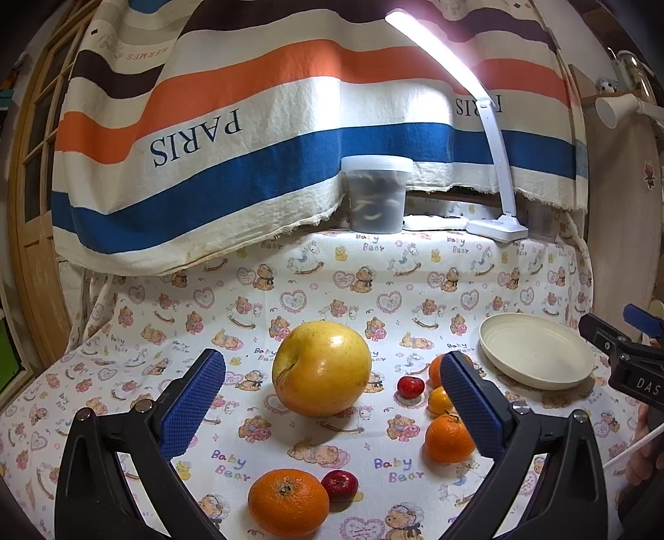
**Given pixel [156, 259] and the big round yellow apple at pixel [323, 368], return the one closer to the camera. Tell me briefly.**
The big round yellow apple at pixel [323, 368] is closer.

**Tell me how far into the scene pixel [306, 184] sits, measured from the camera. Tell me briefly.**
That's 28.7 centimeters.

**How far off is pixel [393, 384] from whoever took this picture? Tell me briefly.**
Estimated at 25.6 centimeters.

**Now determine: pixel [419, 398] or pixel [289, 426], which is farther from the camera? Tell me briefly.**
Pixel [419, 398] is the more distant one.

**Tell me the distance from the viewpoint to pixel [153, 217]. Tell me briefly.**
It's about 25.4 centimeters away.

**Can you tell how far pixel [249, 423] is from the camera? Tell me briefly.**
It's roughly 19.9 centimeters from the lens.

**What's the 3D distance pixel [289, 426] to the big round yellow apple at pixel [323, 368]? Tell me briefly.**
Somewhere around 7.4 centimeters.

